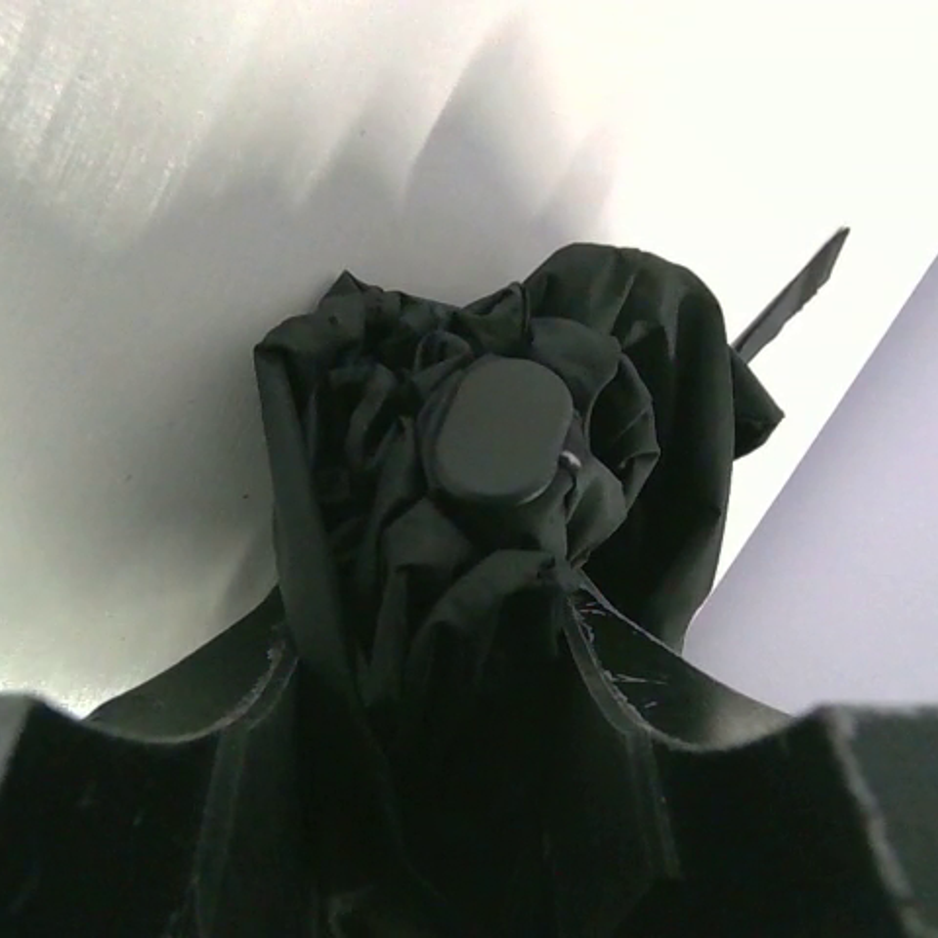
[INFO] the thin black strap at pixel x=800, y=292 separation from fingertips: 10.9 inches.
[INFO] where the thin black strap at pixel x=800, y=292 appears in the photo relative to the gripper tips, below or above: Above.
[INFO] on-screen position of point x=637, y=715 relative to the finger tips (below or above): Below.
